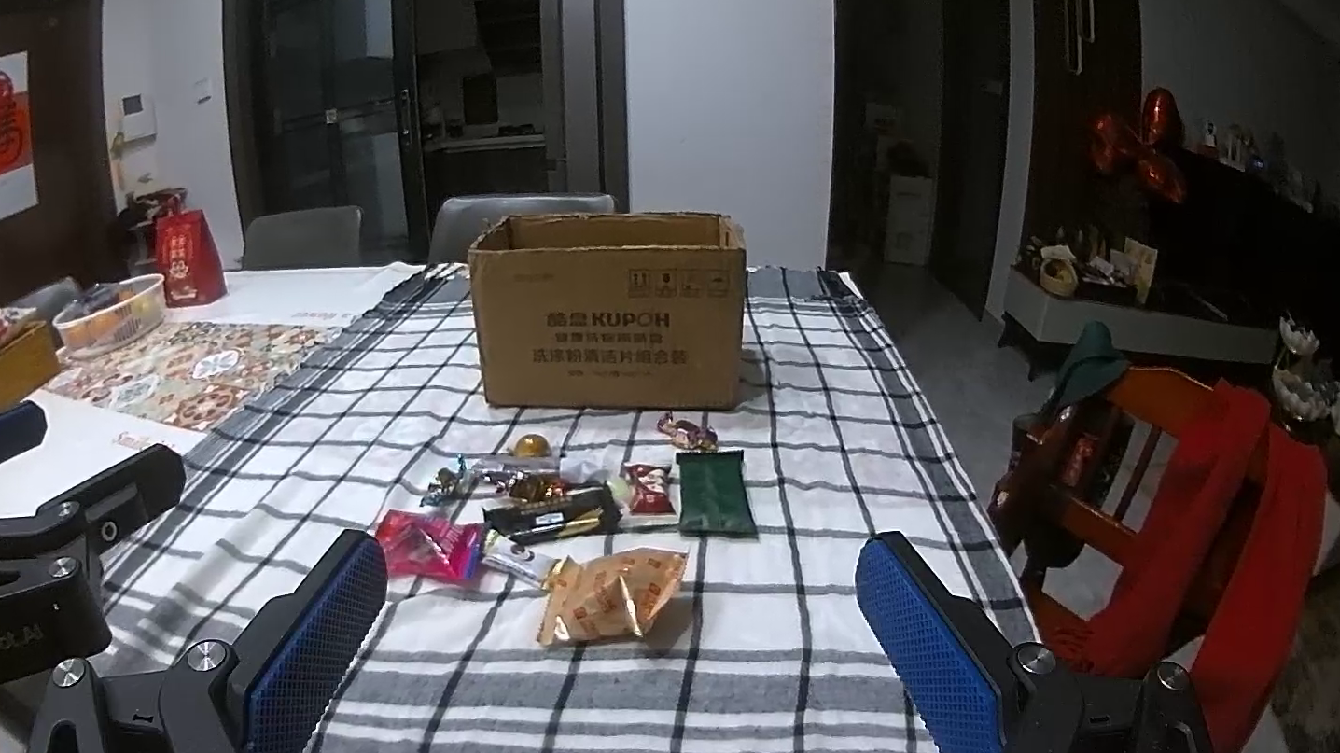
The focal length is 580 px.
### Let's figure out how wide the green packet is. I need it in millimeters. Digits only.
47

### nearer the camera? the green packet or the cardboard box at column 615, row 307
green packet

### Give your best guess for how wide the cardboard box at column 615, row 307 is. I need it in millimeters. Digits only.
227

